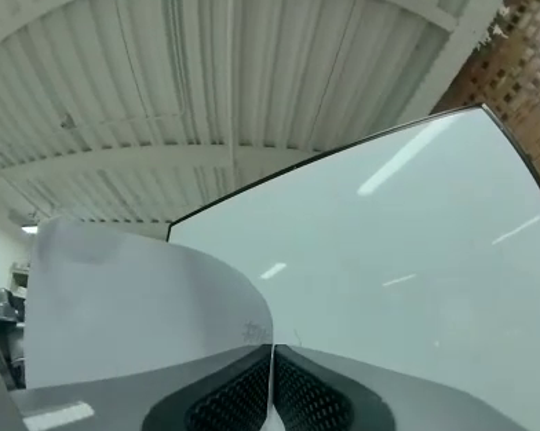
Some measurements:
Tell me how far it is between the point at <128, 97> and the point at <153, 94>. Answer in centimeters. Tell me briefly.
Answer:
About 23 centimetres apart.
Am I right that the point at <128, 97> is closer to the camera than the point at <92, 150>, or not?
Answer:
yes
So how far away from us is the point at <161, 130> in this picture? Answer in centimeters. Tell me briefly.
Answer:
Approximately 178 centimetres.
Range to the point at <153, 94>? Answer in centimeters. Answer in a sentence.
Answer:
I'd say 147 centimetres.
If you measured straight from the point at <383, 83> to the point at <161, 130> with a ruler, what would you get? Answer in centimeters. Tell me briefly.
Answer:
About 192 centimetres, straight-line.
